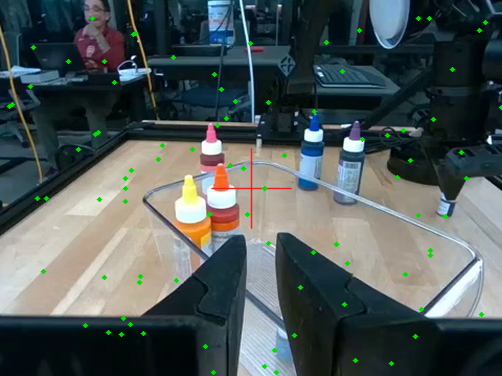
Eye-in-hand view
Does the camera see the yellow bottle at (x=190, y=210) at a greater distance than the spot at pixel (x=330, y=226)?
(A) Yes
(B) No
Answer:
(B) No
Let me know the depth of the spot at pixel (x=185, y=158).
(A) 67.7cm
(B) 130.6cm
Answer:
(A) 67.7cm
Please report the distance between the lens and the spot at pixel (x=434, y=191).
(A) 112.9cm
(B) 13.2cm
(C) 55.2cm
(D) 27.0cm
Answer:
(C) 55.2cm
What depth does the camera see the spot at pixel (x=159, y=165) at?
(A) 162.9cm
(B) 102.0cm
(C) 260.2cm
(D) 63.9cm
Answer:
(D) 63.9cm
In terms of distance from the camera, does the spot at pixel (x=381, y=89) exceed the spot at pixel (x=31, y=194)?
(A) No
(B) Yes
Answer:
(B) Yes
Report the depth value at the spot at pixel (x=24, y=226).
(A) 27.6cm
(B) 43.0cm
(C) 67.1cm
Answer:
(B) 43.0cm
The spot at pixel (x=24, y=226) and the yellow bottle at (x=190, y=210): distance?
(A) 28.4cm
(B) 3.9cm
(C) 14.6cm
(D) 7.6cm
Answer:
(A) 28.4cm
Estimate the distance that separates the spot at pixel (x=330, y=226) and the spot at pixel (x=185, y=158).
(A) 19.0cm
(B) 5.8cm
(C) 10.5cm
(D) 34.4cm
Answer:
(D) 34.4cm
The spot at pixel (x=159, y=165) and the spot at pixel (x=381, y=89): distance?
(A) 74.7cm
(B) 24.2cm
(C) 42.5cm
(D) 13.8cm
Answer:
(A) 74.7cm
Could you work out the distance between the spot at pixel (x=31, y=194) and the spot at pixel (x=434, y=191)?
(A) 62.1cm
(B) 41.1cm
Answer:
(A) 62.1cm
